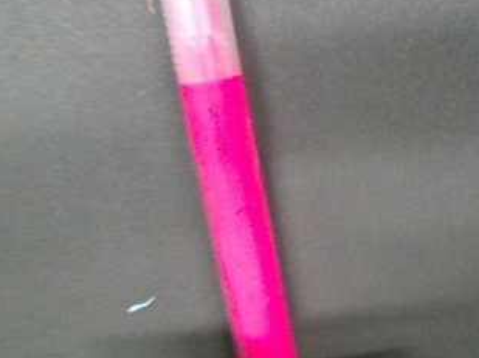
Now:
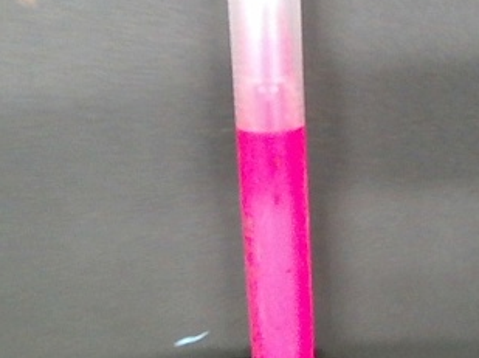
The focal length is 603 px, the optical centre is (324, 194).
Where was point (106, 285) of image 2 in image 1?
[52, 262]
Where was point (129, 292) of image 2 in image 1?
[76, 266]
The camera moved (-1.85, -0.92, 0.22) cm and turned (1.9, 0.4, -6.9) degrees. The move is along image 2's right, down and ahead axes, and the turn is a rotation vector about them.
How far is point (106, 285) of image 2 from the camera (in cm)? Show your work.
Match in image 1: (52, 262)
Lens distortion: small
Corrected for the turn = (52, 262) rotated by (-1.9, -0.4, 6.9) degrees = (39, 249)
Disparity in x = 39 - 106 = -67 px
Pixels from centre = 39 - 324 = -285 px
Depth = (focal length * move right - pixels from centre * move ahead) / disparity = (603 * (-1.85) - (-285) * 0.22) / (-67) = (-1115.55 - (-62.7)) / (-67) = -1052.85 / (-67) = 15.7 cm
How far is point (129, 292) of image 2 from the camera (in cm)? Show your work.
Match in image 1: (76, 266)
Lens distortion: small
Corrected for the turn = (76, 266) rotated by (-1.9, -0.4, 6.9) degrees = (62, 256)
Disparity in x = 62 - 129 = -67 px
Pixels from centre = 62 - 324 = -262 px
Depth = (focal length * move right - pixels from centre * move ahead) / disparity = (603 * (-1.85) - (-262) * 0.22) / (-67) = (-1115.55 - (-57.64)) / (-67) = -1057.91 / (-67) = 15.8 cm
